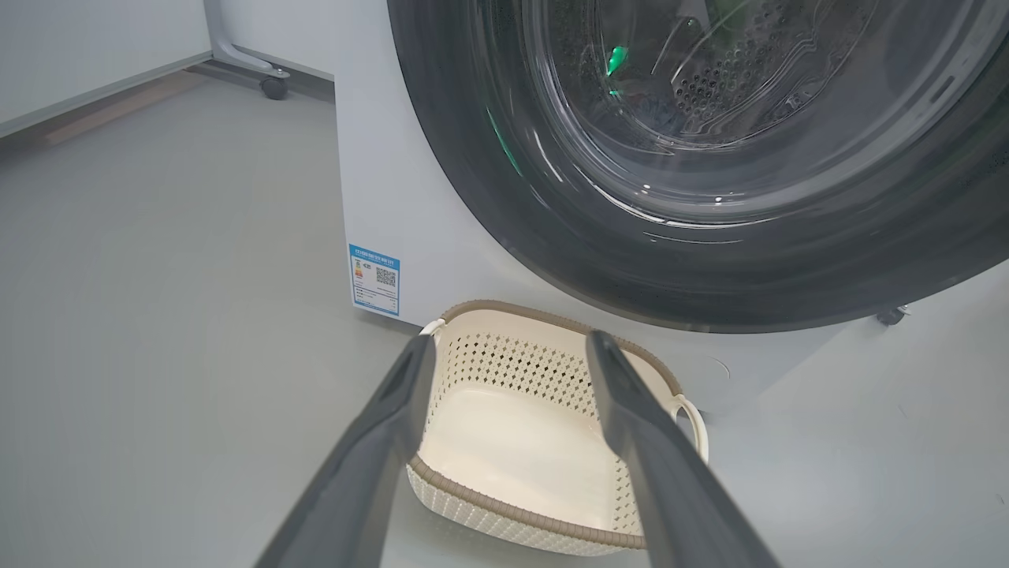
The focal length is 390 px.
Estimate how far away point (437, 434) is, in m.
0.431
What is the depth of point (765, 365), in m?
0.432
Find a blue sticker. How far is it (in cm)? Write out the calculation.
Position in the image: (374, 279)
Opposite edges: (351, 280), (400, 280)
Size in pixels = 400 − 351 = 49 px
Actual size ≈ 6.0 cm
Depth = focal length × actual size / size in pixels = 390 × 6.0 / 49 = 47.8 cm
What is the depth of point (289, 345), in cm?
46.0
